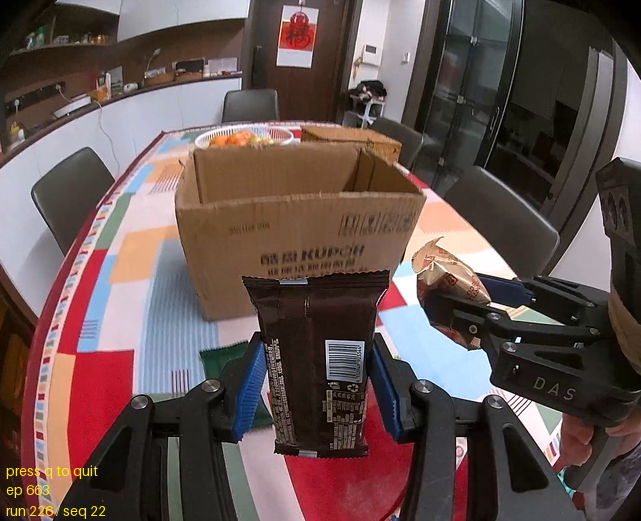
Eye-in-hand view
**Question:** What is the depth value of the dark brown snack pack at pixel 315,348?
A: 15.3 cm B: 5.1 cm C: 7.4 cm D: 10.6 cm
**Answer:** D

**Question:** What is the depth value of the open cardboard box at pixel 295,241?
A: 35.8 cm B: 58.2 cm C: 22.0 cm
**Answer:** C

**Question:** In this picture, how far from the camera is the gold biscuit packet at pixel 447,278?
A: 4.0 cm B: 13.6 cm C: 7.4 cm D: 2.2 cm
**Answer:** B

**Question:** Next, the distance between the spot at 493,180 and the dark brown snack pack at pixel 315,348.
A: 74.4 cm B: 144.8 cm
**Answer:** A

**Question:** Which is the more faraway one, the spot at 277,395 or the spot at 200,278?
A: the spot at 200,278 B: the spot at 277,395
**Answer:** A

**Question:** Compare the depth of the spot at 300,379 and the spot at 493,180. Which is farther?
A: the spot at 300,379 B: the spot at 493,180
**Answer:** B

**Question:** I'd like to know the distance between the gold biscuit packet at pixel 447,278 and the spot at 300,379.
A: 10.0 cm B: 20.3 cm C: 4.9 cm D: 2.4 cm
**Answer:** A

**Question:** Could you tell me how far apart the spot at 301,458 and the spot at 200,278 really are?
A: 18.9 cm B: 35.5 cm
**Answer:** A

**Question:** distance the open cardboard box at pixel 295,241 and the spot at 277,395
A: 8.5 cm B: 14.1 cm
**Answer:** B

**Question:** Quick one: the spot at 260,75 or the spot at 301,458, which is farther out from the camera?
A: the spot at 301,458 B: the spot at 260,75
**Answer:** B

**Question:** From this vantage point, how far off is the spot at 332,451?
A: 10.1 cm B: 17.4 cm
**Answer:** A

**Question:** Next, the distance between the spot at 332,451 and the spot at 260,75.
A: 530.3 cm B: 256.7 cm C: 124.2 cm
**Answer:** B

